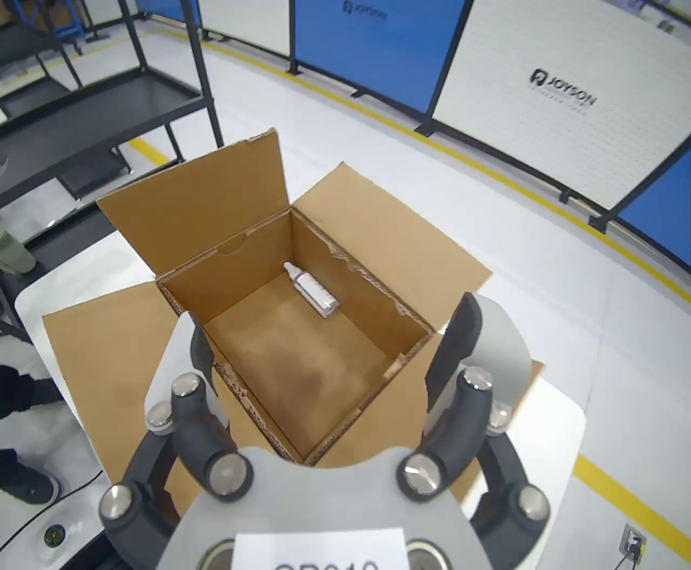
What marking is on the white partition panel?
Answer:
It has a dark logo with the word "JOYSON".
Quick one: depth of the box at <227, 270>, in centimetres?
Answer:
42.2
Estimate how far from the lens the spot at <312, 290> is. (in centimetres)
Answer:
48.3
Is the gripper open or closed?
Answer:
Open
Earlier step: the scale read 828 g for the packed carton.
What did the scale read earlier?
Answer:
828 g
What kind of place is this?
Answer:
An indoor industrial or lab space
